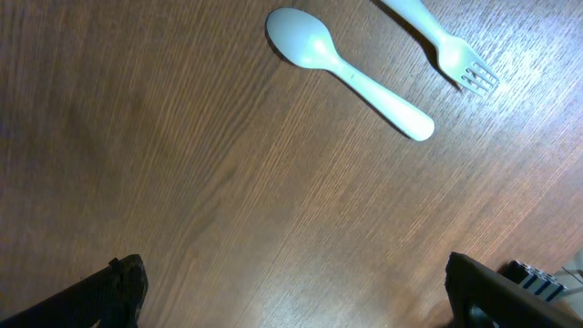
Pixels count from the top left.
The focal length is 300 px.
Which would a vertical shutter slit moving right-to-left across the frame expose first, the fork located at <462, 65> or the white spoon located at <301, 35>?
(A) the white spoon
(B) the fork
(B) the fork
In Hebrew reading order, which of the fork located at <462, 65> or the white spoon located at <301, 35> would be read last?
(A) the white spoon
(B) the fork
(A) the white spoon
